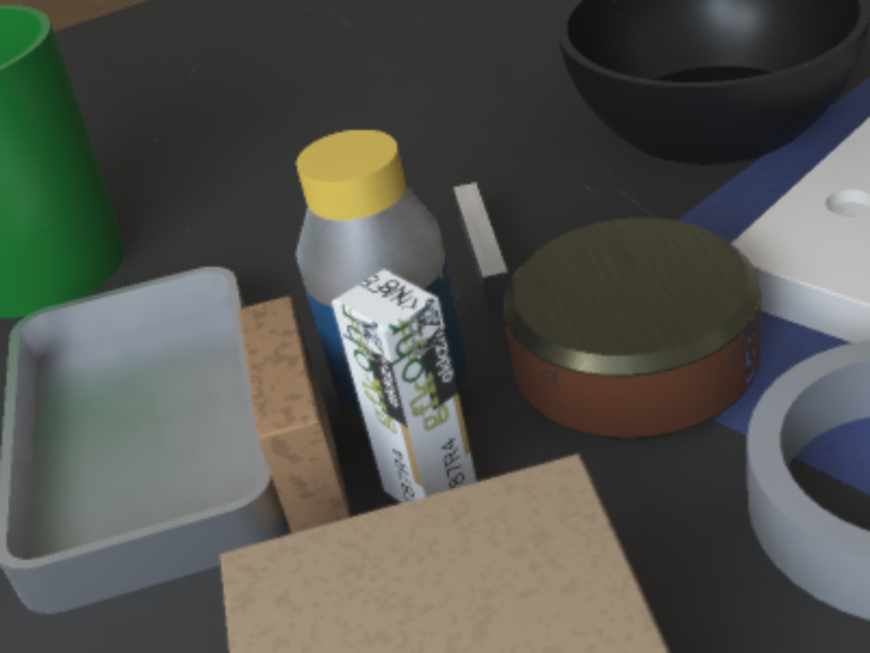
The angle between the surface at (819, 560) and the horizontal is 90 degrees.
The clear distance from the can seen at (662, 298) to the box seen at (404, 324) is 3 centimeters.
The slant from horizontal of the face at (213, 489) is 0 degrees.
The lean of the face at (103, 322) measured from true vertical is 0 degrees.
